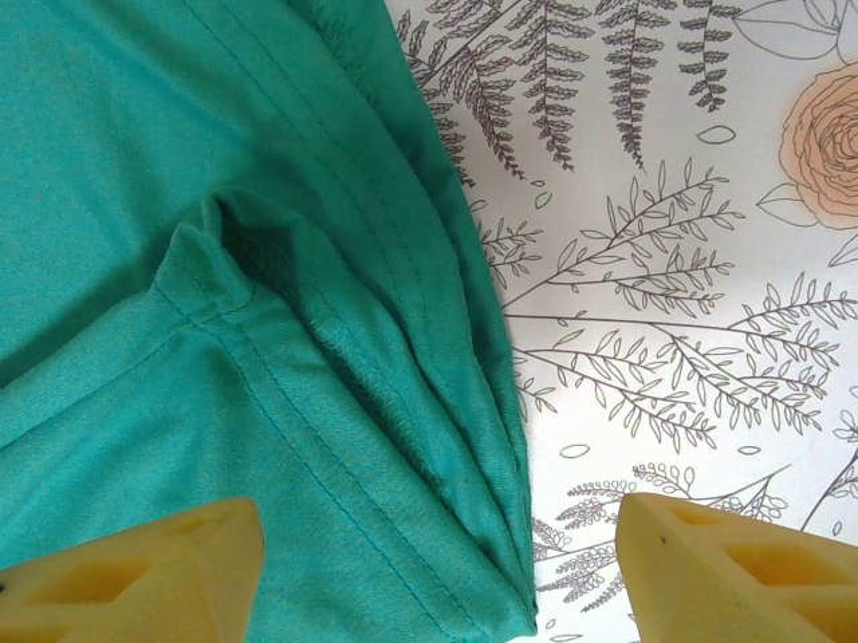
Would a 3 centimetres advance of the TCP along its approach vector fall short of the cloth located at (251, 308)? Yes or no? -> Yes.
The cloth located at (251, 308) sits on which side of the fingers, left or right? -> Left for the cloth located at (251, 308).
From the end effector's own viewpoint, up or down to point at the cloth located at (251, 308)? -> Camera frame says up.
